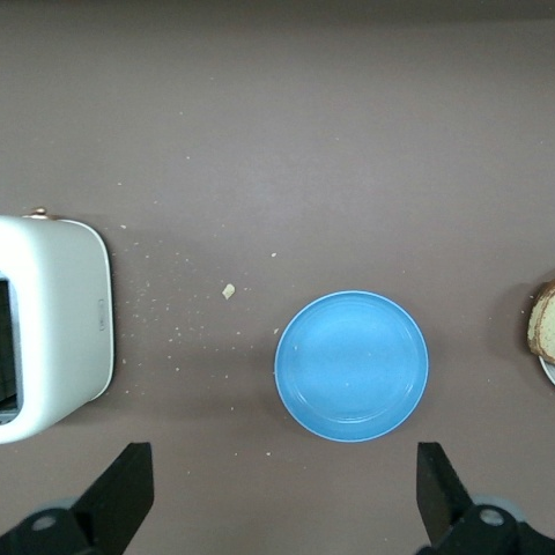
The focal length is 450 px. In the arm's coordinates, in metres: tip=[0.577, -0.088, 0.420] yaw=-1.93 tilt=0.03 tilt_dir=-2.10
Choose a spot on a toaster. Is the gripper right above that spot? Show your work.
Toaster: at (31, 274)
Spot straight below the gripper: (298, 299)
Gap right in the image ~ -0.249 m
Gap up in the image ~ 0.052 m
Image right, in the arm's axes = (cos(yaw), sin(yaw)) = (cos(-1.93), sin(-1.93)) = (-0.352, -0.936)
Image up, in the arm's axes = (-sin(yaw), cos(yaw)) = (0.936, -0.352)
Move = gap right * image right + gap up * image up = -0.249 * (-0.352, -0.936) + 0.052 * (0.936, -0.352) = (0.136, 0.215) m
New position = tip + move = (0.577, -0.088) + (0.136, 0.215) = (0.713, 0.127) m
Length of the move = sqrt(0.136**2 + 0.215**2) = 0.254 m
Lined up (within 0.02 m)? 0.254 >= 0.02, so no
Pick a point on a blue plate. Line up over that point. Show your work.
Blue plate: at (350, 357)
Spot straight below the gripper: (298, 299)
Gap right in the image ~ 0.067 m
Gap up in the image ~ -0.078 m
Image right, in the arm's axes = (cos(yaw), sin(yaw)) = (cos(-1.93), sin(-1.93)) = (-0.352, -0.936)
Image up, in the arm's axes = (-sin(yaw), cos(yaw)) = (0.936, -0.352)
Move = gap right * image right + gap up * image up = 0.067 * (-0.352, -0.936) + (-0.078) * (0.936, -0.352) = (-0.097, -0.035) m
New position = tip + move = (0.577, -0.088) + (-0.097, -0.035) = (0.480, -0.123) m
Length of the move = sqrt((-0.097)**2 + (-0.035)**2) = 0.103 m
Lined up already (within 0.02 m)? 0.103 >= 0.02, so no
